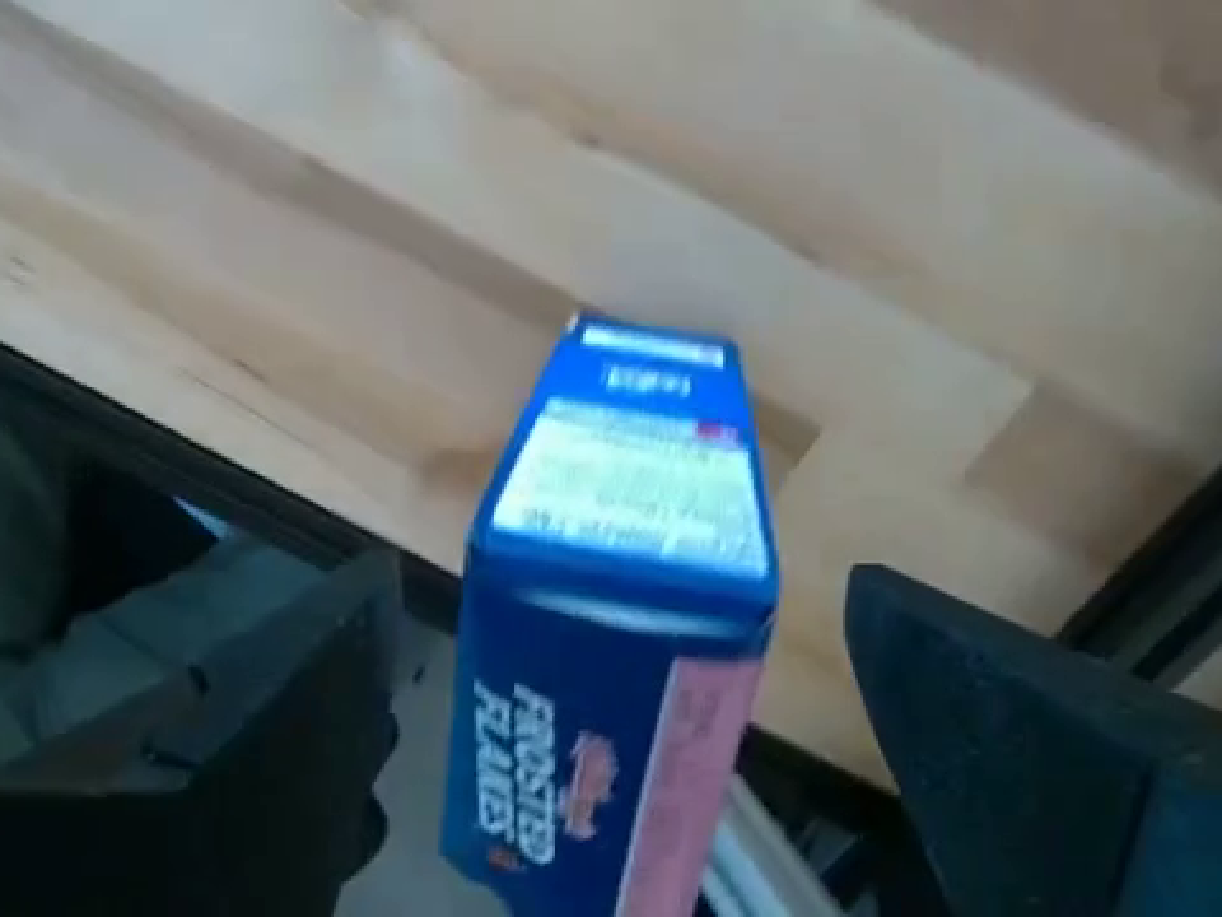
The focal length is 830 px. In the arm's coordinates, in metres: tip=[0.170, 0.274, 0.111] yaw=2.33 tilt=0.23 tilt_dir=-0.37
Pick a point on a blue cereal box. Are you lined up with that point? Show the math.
Blue cereal box: pixel (627, 561)
Going straight down, the gripper lands at: (627, 600)
Offset right in the picture ≈ 0.001 m
Offset up in the picture ≈ 0.005 m
Picture right, in the arm's axes = (cos(yaw), sin(yaw)) = (cos(2.33), sin(2.33)) = (-0.688, 0.725)
Picture up, in the arm's axes = (-sin(yaw), cos(yaw)) = (-0.725, -0.688)
Move = offset right × picture right + offset up × picture up = 0.001 × (-0.688, 0.725) + 0.005 × (-0.725, -0.688) = (-0.004, -0.003) m
New position = tip + move = (0.170, 0.274) + (-0.004, -0.003) = (0.166, 0.271) m
Length of the move = √((-0.004)² + (-0.003)²) = 0.005 m
Lined up (within 0.02 m)? 0.005 < 0.02, so yes
